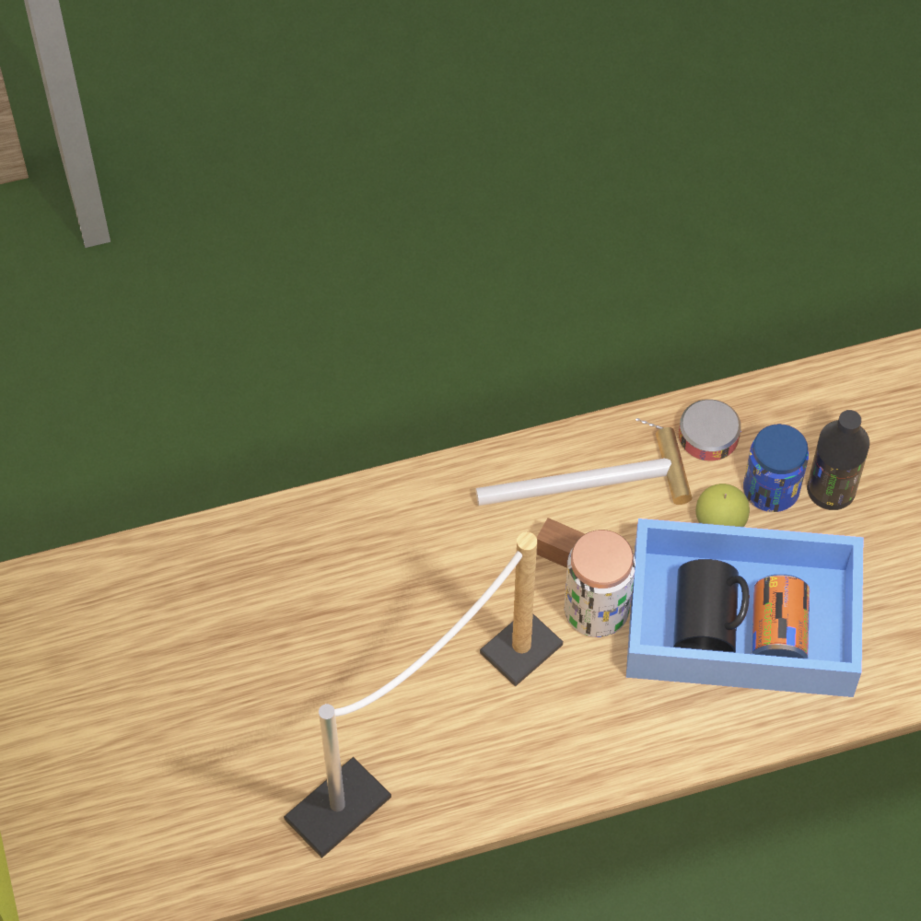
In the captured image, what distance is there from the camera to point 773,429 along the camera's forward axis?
3.216 metres

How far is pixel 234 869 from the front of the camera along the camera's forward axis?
9.915ft

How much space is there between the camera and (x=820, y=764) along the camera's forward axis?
156.81 inches

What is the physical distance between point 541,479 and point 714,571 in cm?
29.0

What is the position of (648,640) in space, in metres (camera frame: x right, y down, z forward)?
(0.251, 0.240, 3.182)

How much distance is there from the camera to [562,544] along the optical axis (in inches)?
126.31

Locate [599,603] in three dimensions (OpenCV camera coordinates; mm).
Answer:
(180, 186, 3097)

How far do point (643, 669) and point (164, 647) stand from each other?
0.637 m

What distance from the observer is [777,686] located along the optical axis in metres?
3.138

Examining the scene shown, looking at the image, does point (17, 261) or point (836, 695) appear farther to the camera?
point (17, 261)

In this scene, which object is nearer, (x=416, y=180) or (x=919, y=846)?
(x=919, y=846)

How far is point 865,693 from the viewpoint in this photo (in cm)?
314.7

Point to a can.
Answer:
[781,617]

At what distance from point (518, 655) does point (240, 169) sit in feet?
5.720

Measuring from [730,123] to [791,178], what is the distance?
17.2 centimetres

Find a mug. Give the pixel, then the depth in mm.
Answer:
(708, 605), 3117 mm

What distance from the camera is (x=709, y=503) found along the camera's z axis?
10.567 ft

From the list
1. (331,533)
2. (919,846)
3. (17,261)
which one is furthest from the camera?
(17,261)

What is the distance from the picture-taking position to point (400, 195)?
4580mm
